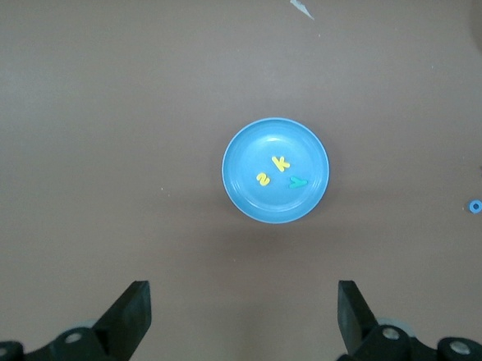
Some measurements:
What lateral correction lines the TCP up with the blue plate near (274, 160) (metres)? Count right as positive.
0.027
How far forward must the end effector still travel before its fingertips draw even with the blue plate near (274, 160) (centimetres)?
44.3
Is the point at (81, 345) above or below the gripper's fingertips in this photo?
below
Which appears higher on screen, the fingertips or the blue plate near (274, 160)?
the blue plate near (274, 160)
